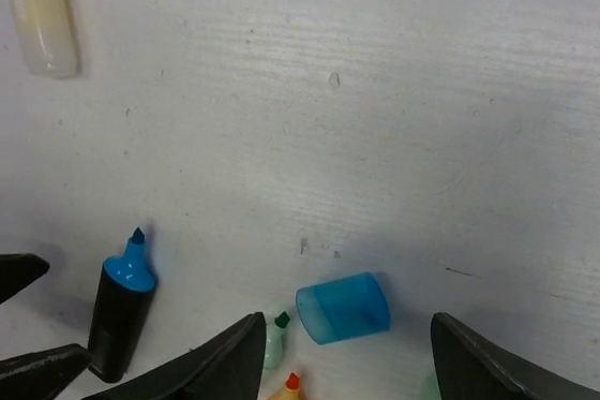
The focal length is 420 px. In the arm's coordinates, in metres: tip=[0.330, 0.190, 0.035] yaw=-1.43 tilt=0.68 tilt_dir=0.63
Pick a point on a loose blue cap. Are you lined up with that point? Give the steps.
Loose blue cap: pixel (342, 308)
Going straight down, the gripper lands at: (354, 299)
Gap right in the picture: about -0.006 m
Gap up in the picture: about -0.004 m
Picture right, in the arm's axes = (cos(yaw), sin(yaw)) = (cos(-1.43), sin(-1.43)) = (0.140, -0.990)
Picture up, in the arm's axes = (-sin(yaw), cos(yaw)) = (0.990, 0.140)
Move = gap right * picture right + gap up * picture up = -0.006 * (0.140, -0.990) + (-0.004) * (0.990, 0.140) = (-0.005, 0.005) m
New position = tip + move = (0.330, 0.190) + (-0.005, 0.005) = (0.325, 0.195) m
Length of the move = sqrt((-0.005)^2 + 0.005^2) = 0.007 m
Lined up (within 0.02 m)? 0.007 < 0.02, so yes
